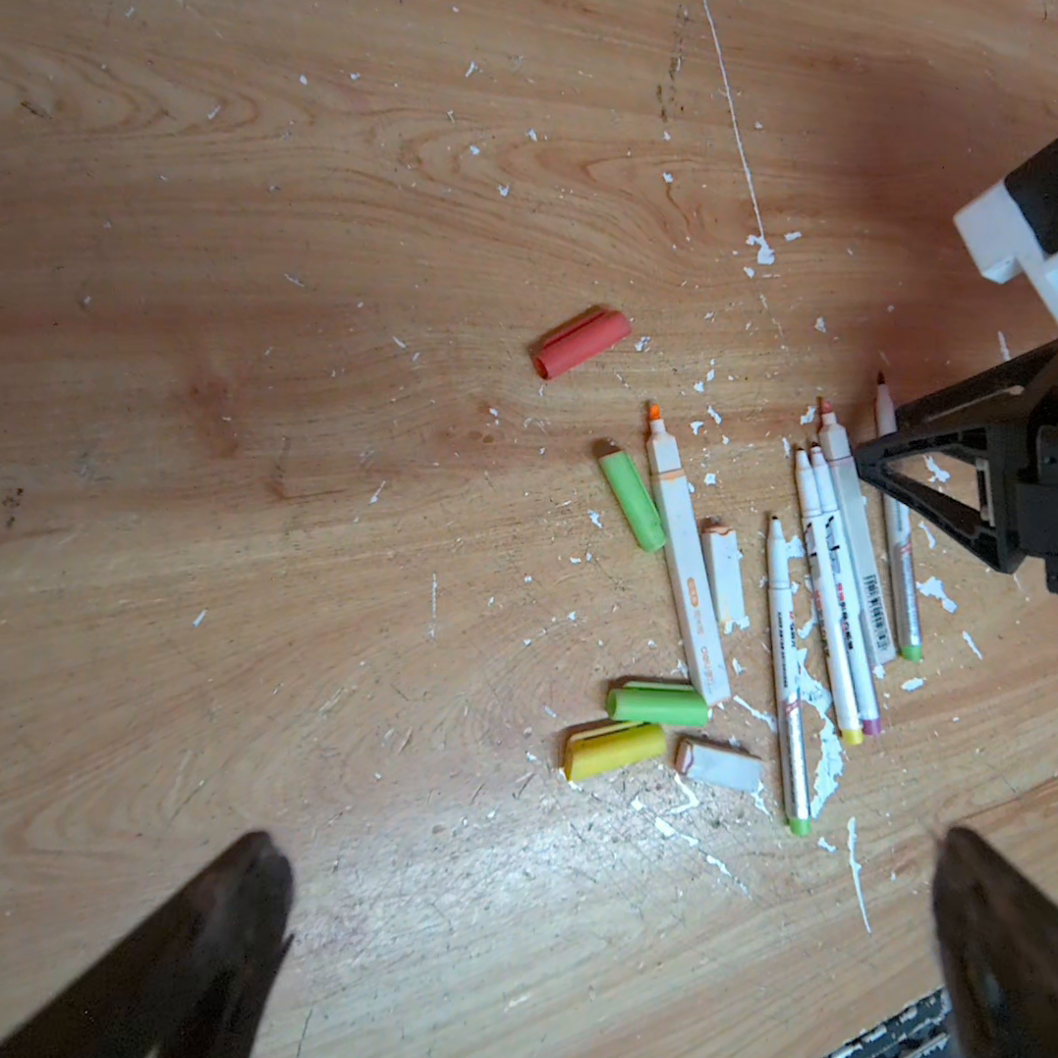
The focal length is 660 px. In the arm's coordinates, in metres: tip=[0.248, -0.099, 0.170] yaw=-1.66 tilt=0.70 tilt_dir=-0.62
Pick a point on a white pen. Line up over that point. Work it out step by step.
White pen: at (805, 474)
Spot straight below the gripper: (417, 693)
Gap right in the picture ≈ 0.174 m
Gap up in the picture ≈ 0.084 m
Picture right, in the arm's axes = (cos(yaw), sin(yaw)) = (cos(-1.66), sin(-1.66)) = (-0.089, -0.996)
Picture up, in the arm's axes = (-sin(yaw), cos(yaw)) = (0.996, -0.089)
Move = gap right * picture right + gap up * picture up = 0.174 * (-0.089, -0.996) + 0.084 * (0.996, -0.089) = (0.068, -0.181) m
New position = tip + move = (0.248, -0.099) + (0.068, -0.181) = (0.316, -0.280) m
Distance to move = sqrt(0.068^2 + (-0.181)^2) = 0.193 m
Lined up to begin with (within 0.02 m)? 0.193 >= 0.02, so no
